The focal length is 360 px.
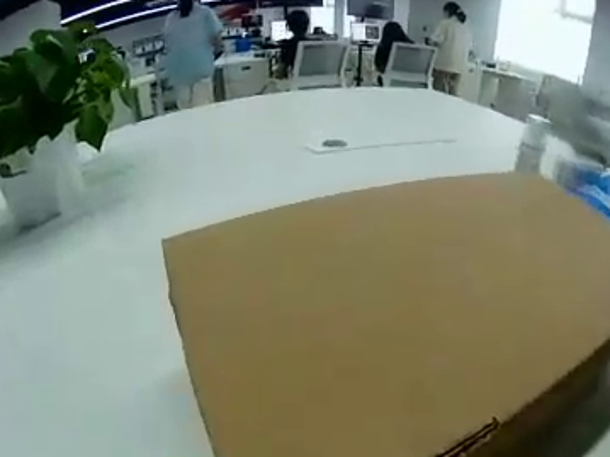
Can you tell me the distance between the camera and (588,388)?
0.580 feet

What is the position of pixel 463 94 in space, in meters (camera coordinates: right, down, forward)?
(1.665, -1.597, 3.546)

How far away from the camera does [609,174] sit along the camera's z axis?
1.377 ft

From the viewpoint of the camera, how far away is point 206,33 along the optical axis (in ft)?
7.63

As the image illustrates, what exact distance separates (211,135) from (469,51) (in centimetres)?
336.7

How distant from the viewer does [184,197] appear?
444mm

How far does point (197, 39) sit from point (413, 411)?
110.78 inches

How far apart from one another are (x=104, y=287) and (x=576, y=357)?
354 millimetres

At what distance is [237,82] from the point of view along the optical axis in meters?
2.86

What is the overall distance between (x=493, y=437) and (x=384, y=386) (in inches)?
1.53

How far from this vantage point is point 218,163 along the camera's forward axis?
538mm

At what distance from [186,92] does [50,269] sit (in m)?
2.59

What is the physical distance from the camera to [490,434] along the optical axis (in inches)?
3.20

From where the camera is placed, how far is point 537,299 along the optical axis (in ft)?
0.42

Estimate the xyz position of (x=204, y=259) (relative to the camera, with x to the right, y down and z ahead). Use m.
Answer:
(-0.045, 0.012, 0.158)

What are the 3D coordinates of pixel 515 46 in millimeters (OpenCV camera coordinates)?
(2717, -2761, 3918)

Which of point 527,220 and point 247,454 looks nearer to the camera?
point 247,454

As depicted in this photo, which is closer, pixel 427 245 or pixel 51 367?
pixel 427 245

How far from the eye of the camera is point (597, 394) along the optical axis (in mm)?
171

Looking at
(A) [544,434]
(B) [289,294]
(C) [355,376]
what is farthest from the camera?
(A) [544,434]

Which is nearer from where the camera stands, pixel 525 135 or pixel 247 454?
pixel 247 454

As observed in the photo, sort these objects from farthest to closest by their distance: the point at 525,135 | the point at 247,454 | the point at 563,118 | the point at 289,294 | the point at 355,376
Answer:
the point at 563,118
the point at 525,135
the point at 289,294
the point at 355,376
the point at 247,454

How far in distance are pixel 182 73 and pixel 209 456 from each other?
277.8cm
